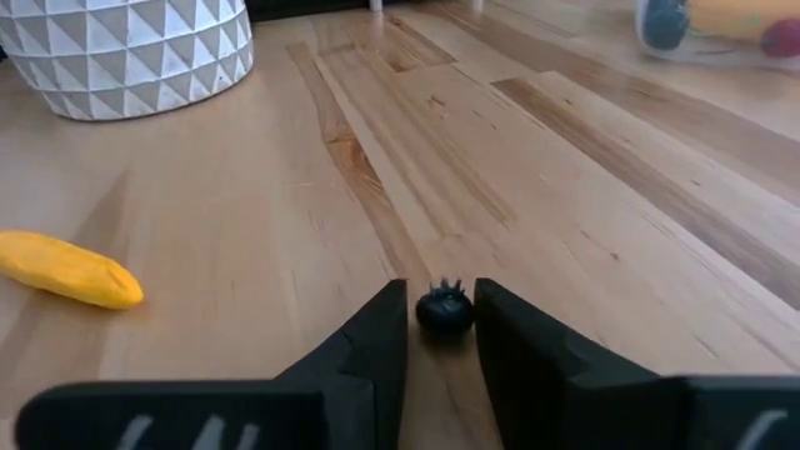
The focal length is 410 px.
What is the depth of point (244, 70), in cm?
25.3
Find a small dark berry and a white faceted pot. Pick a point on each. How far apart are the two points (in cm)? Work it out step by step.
Small dark berry: pixel (444, 308), depth ≈ 10.1 cm
White faceted pot: pixel (126, 51), depth ≈ 19.9 cm
Gap across the image ≈ 18.3 cm
Depth gap = 19.9 − 10.1 = 9.8 cm
Distance = √(gap across the image² + depth gap²) = √(18.3² + 9.8²) = 20.8 cm
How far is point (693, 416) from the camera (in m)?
0.04
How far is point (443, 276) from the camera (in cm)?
12.3
